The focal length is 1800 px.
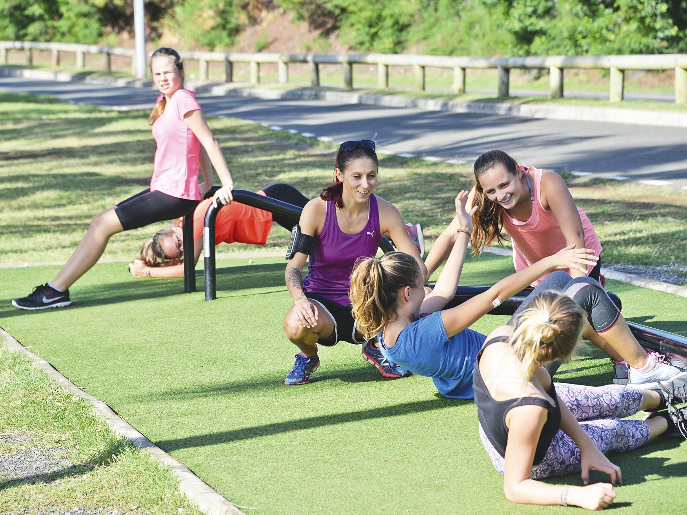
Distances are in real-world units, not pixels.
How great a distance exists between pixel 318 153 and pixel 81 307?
16.6m

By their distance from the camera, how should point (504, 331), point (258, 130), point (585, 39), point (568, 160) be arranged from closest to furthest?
point (504, 331) < point (568, 160) < point (258, 130) < point (585, 39)

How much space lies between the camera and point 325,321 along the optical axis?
31.6 ft

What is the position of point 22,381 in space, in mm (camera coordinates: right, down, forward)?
(-1765, 684, 9885)

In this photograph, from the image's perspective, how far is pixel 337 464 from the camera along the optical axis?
300 inches

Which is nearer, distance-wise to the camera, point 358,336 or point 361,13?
point 358,336

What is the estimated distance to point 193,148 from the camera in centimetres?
1318

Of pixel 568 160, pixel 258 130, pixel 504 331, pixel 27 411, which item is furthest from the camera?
pixel 258 130

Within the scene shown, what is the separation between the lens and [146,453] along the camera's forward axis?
25.6 ft

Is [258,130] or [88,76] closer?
[258,130]

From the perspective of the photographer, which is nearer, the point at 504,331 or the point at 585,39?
the point at 504,331

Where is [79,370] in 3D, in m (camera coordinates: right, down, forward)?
(-1.54, 0.66, 10.47)

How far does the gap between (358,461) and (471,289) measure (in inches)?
111

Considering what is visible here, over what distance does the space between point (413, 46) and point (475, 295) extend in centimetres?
6356

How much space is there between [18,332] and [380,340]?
14.4 feet

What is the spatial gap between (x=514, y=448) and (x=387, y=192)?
1648 centimetres

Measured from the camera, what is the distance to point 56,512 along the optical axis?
693 centimetres

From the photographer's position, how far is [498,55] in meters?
61.5

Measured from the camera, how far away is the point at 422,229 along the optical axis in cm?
1897

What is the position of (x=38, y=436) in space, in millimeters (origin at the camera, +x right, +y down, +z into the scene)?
(-1446, 850, 8517)

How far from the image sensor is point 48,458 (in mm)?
8009

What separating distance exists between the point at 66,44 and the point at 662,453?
71116 mm

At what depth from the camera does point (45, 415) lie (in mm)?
8947
